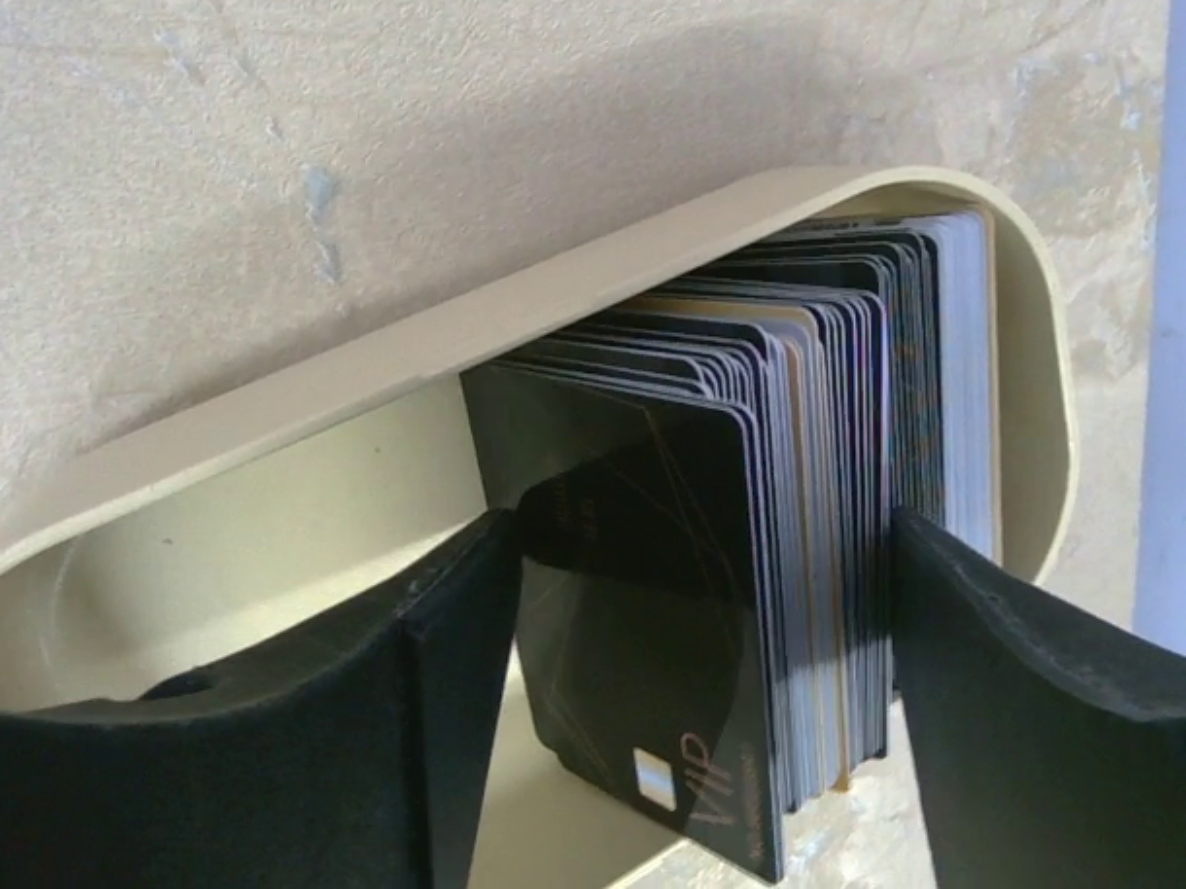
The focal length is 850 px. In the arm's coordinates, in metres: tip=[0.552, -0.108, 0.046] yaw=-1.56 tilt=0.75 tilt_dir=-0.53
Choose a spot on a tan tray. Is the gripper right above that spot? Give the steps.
Tan tray: at (259, 504)
Where the gripper would land: (698, 522)
Offset right in the image ≈ -0.070 m
Offset up in the image ≈ 0.004 m
Image right, in the arm's axes = (cos(yaw), sin(yaw)) = (cos(-1.56), sin(-1.56)) = (0.011, -1.000)
Image up, in the arm's axes = (-sin(yaw), cos(yaw)) = (1.000, 0.011)
Move = offset right × image right + offset up × image up = -0.070 × (0.011, -1.000) + 0.004 × (1.000, 0.011) = (0.003, 0.070) m
Goal = tip + move = (0.552, -0.108) + (0.003, 0.070) = (0.555, -0.038) m
Distance to move = √(0.003² + 0.070²) = 0.070 m
Lined up (within 0.02 m)? 0.070 ≥ 0.02, so no
